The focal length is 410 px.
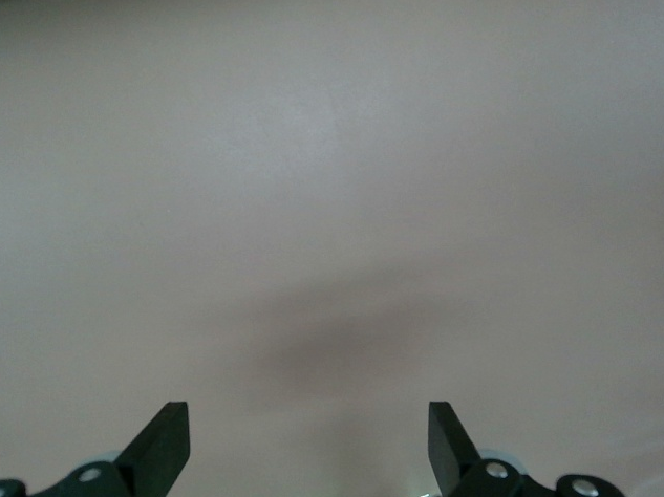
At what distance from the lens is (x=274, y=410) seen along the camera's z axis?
0.658 meters

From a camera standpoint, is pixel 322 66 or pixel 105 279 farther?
pixel 105 279

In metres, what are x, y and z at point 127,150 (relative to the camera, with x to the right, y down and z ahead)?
(-0.296, -0.142, 0.590)

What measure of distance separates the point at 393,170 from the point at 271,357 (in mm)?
346

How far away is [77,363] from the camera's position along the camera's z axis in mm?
639

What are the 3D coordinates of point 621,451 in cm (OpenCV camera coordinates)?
(49.7, 34.8, 68.2)

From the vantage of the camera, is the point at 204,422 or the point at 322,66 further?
the point at 204,422

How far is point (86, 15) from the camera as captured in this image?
55.9cm

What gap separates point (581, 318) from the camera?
64.3 cm

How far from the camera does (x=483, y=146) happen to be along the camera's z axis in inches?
23.56

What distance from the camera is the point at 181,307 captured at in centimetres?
62.8

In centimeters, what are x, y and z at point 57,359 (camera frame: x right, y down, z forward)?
(-43.3, 17.5, 63.7)

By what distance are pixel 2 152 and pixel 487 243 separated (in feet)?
2.378

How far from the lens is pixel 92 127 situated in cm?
58.4

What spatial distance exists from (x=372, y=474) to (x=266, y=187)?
0.508m

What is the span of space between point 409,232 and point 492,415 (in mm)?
342

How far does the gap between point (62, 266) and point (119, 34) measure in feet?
1.141

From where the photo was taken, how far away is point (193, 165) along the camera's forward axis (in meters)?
0.595

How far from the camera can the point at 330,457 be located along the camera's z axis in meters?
0.673

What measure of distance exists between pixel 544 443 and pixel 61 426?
0.803m
